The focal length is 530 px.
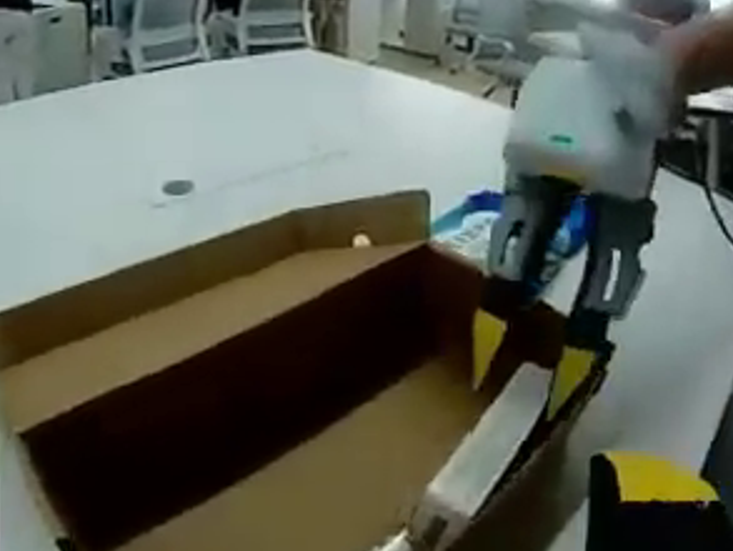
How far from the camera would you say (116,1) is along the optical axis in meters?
2.294

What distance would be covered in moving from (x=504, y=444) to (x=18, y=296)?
411 millimetres

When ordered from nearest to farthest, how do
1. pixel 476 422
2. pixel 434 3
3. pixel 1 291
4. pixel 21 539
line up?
pixel 21 539 < pixel 476 422 < pixel 1 291 < pixel 434 3

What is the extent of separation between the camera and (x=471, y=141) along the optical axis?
2.672 ft

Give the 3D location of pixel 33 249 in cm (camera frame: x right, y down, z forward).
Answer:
(-33.6, -1.9, 45.9)

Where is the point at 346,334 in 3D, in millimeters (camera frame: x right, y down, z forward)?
(-12, 38, 340)

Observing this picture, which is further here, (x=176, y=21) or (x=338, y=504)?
(x=176, y=21)

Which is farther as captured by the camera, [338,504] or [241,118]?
[241,118]

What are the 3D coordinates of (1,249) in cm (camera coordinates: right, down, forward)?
(-37.4, -1.7, 44.9)

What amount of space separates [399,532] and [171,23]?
2.787m

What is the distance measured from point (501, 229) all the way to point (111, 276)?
0.281m

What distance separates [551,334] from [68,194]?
21.47 inches

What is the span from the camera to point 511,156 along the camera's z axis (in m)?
0.242

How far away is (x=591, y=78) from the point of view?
0.691 feet

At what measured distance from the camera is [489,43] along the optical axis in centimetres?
289.6

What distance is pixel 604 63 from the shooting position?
0.667 feet

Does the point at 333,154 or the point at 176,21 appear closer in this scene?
the point at 333,154

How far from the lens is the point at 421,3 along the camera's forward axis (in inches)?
165.62

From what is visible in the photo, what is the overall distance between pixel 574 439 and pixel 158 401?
0.900ft

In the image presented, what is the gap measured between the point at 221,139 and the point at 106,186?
0.207 metres

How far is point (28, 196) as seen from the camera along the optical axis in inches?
21.32

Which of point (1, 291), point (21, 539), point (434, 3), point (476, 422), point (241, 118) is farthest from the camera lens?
point (434, 3)

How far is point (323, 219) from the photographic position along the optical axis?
1.514 feet
